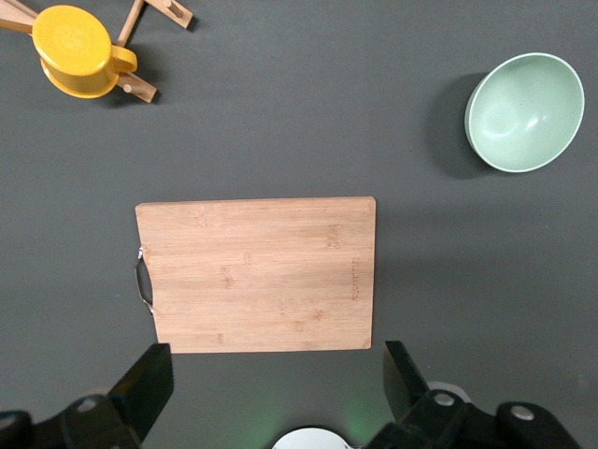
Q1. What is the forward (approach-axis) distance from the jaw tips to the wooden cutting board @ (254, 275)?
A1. 0.358 m

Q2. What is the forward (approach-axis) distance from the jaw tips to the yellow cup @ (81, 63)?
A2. 0.214 m

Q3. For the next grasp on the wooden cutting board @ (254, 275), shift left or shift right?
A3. left

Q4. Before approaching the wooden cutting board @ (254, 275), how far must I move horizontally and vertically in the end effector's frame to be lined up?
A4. 0.059 m to the left; 0.037 m down

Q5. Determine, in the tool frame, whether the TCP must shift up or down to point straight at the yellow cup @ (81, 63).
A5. up

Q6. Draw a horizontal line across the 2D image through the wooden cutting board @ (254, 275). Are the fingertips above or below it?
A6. below

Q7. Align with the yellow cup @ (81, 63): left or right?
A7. left

